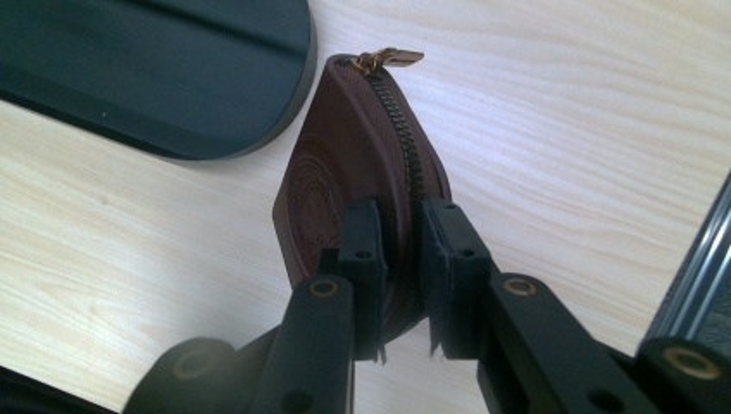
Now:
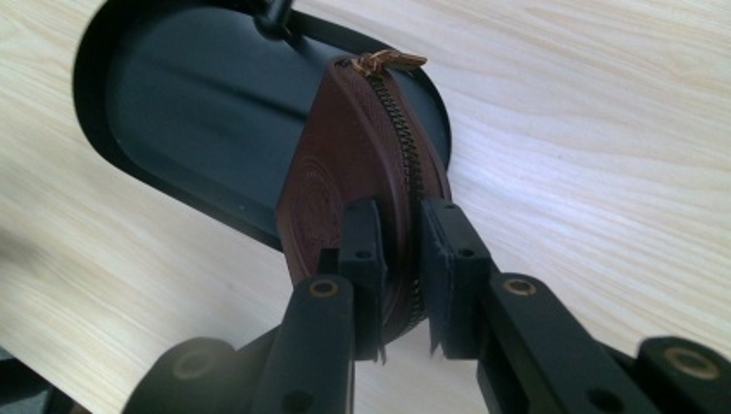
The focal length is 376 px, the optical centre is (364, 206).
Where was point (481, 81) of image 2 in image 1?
out of view
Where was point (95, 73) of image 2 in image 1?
out of view
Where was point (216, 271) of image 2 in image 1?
[85, 185]
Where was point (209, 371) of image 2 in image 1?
on the gripper
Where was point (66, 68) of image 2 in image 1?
out of view
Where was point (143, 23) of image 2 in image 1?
out of view
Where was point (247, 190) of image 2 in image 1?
[106, 93]
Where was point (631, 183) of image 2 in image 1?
[491, 59]
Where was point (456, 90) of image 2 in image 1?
out of view
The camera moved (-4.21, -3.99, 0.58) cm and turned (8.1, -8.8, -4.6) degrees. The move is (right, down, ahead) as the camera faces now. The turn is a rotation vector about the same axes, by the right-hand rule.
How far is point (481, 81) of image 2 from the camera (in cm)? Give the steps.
Match in image 1: out of view, so can't triangulate
Estimated depth ≈ 25.6 cm
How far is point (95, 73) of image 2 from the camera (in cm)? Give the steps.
Match in image 1: out of view, so can't triangulate
Estimated depth ≈ 29.9 cm
